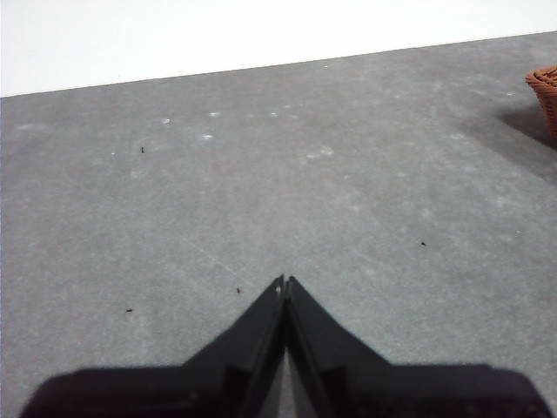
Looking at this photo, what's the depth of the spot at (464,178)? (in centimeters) Roughly 38.7cm
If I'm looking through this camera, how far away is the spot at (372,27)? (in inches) Roughly 29.9in
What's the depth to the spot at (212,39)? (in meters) Roughly 0.693m
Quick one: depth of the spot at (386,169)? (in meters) Roughly 0.406m
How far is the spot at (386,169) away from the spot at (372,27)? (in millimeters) Roughly 471mm
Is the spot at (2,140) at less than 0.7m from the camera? Yes
